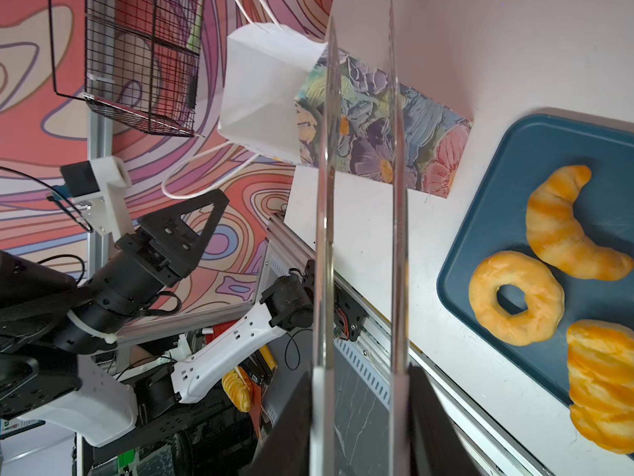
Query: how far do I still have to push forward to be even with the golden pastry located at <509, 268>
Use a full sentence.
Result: The approach depth from the fingertips to the golden pastry located at <509, 268> is about 22.3 centimeters.
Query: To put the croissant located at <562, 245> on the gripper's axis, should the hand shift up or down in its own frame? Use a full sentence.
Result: For pointing at the croissant located at <562, 245>, the required vertical shift in the tool frame is down.
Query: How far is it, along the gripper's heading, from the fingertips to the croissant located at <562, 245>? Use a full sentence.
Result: Counting only the direction the gripper points, the croissant located at <562, 245> is ahead of the jaw tips by 19.4 centimeters.
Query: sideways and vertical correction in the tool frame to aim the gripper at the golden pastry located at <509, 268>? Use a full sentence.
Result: The alignment correction needed for the golden pastry located at <509, 268> in the gripper frame is 18.1 centimeters right and 10.8 centimeters down.
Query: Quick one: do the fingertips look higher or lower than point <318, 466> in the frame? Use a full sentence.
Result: In the frame, the fingertips appear higher than point <318, 466>.
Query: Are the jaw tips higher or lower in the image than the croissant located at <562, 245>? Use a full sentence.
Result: In the image, the jaw tips appear lower than the croissant located at <562, 245>.
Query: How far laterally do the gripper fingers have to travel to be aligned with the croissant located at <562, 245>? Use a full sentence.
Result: With respect to the gripper tips, the lateral displacement of the croissant located at <562, 245> is 21.2 centimeters right.
